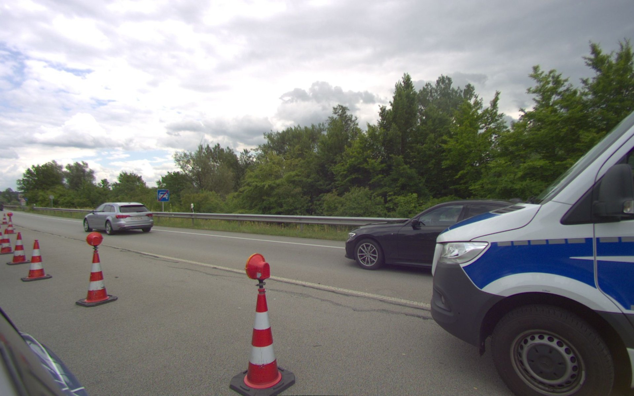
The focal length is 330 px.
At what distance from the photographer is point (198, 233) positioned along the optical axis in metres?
15.4

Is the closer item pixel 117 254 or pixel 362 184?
pixel 117 254

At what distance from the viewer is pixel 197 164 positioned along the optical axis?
4969 cm

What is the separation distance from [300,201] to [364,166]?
14.0 ft

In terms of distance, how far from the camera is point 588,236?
6.81ft

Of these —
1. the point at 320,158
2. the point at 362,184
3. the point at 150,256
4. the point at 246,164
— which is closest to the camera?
the point at 150,256

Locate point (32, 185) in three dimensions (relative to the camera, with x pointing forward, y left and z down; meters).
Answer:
(70.52, 59.87, -2.41)

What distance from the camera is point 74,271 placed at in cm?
708

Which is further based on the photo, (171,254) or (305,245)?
(305,245)

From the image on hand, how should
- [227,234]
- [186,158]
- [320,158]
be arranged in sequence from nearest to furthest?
[227,234], [320,158], [186,158]

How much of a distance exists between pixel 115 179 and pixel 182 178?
1890 cm

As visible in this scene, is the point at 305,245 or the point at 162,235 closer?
the point at 305,245

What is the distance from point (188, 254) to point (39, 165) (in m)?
86.6

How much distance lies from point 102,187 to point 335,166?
70.4 metres

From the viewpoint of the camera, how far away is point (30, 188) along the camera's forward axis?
7047 cm

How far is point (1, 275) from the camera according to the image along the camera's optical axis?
21.6ft

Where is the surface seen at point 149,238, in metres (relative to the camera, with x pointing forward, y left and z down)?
(13.65, 6.75, 1.66)

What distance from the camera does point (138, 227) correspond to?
14053mm

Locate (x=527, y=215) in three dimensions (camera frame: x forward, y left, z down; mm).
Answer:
(2371, -1550, 129)

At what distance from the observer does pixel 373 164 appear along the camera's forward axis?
17115 mm

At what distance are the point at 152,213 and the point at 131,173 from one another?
5489cm

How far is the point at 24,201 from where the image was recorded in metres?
61.0

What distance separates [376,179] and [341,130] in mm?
4928
